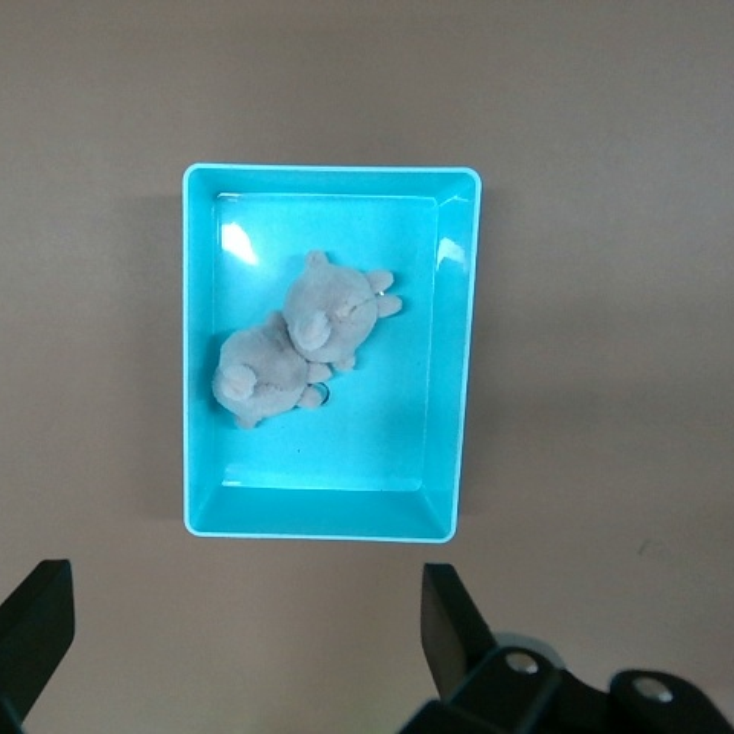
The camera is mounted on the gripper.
<question>How far must the arm move sideways so the gripper is aligned with the plush toy seen at [335, 305]?
(a) 0.054m left
(b) 0.054m right</question>
<answer>(b)</answer>
<question>Along the tool's pointing axis, how far past the tip is the plush toy seen at [335, 305]?
(a) 0.600m
(b) 0.362m</question>
<answer>(b)</answer>
